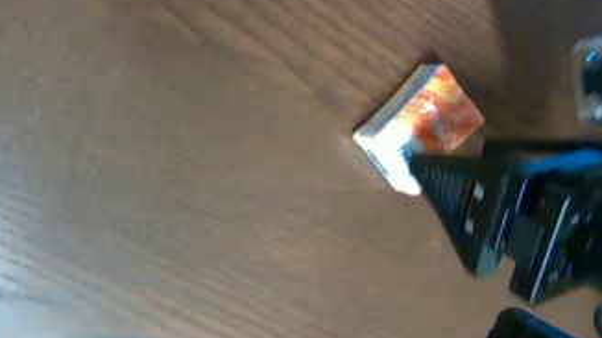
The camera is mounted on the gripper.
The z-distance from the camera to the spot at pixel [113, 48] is 35.1 centimeters.
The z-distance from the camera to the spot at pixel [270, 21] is 38.9 centimeters.
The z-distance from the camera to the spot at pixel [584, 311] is 51.0 centimeters.
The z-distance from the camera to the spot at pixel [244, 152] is 39.0 centimeters.
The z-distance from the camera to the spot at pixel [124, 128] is 35.8 centimeters.
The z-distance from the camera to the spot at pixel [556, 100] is 48.5 centimeters.
